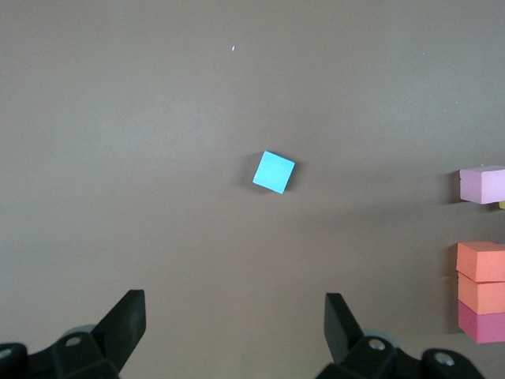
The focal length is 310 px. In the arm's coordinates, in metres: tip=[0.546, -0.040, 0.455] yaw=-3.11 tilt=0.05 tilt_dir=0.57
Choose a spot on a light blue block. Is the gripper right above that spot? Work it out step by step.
Light blue block: at (274, 171)
Where the gripper would land: (259, 198)
Offset right in the image ≈ 0.030 m
Offset up in the image ≈ 0.055 m
Image right, in the arm's axes = (cos(yaw), sin(yaw)) = (cos(-3.11), sin(-3.11)) = (-1.000, -0.032)
Image up, in the arm's axes = (-sin(yaw), cos(yaw)) = (0.032, -1.000)
Move = offset right × image right + offset up × image up = 0.030 × (-1.000, -0.032) + 0.055 × (0.032, -1.000) = (-0.028, -0.056) m
New position = tip + move = (0.546, -0.040) + (-0.028, -0.056) = (0.518, -0.096) m
Length of the move = √((-0.028)² + (-0.056)²) = 0.063 m
Lined up (within 0.02 m)? 0.063 ≥ 0.02, so no
